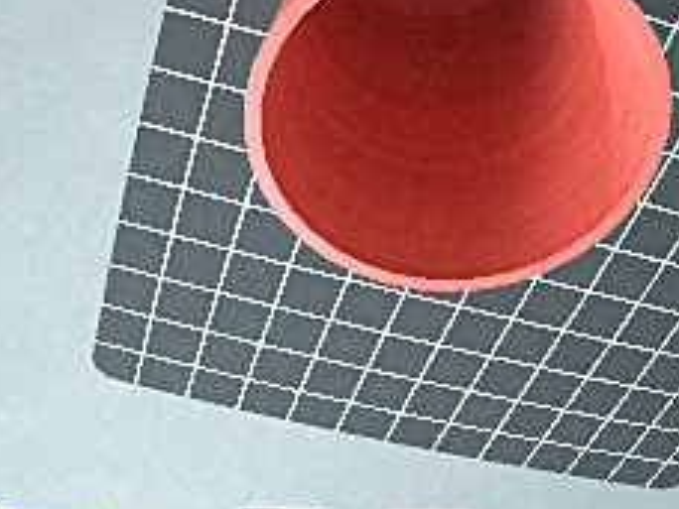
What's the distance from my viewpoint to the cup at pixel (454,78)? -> 23.8 centimeters
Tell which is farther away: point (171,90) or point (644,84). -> point (171,90)
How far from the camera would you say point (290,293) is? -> 33.3 centimeters
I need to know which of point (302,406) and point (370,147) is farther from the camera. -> point (302,406)
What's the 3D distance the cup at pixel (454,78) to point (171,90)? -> 9.0 centimeters
